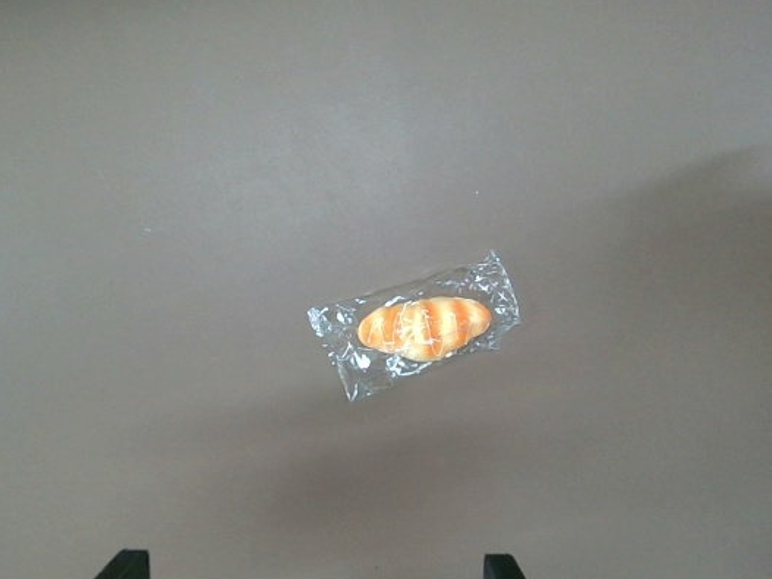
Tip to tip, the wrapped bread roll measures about 13.7 cm.
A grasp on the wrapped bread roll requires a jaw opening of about 6.5 cm.
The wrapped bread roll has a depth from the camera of 57.5 cm.
